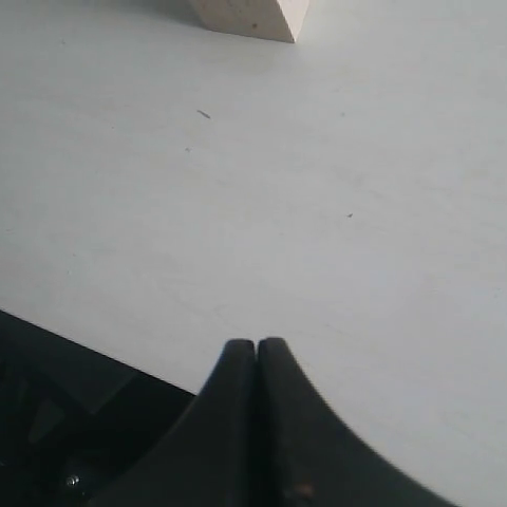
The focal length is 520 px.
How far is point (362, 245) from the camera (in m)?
0.381
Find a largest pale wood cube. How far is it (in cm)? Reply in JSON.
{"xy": [276, 20], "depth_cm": 39.1}
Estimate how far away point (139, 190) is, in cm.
44.6
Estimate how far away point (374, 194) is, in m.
0.384
